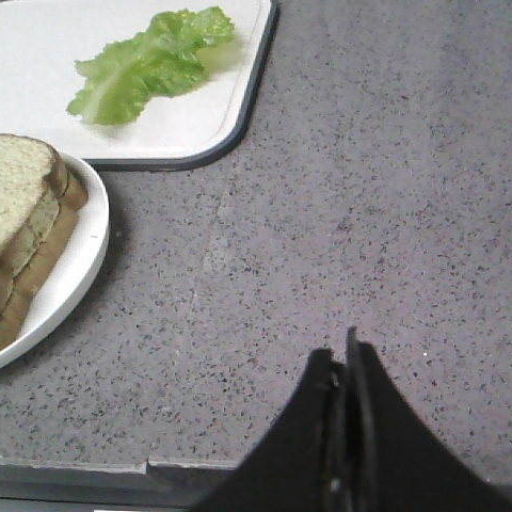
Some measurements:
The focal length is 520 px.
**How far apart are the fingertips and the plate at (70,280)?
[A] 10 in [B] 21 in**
[A]

